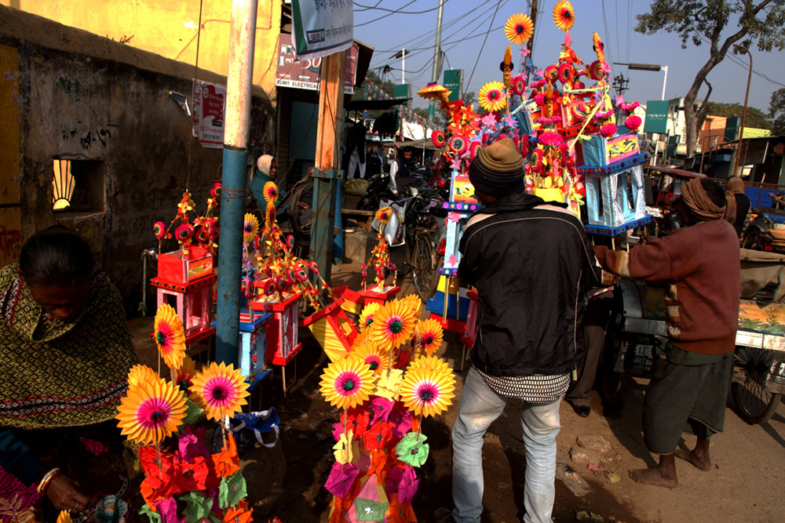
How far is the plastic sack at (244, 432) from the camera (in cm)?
264.1
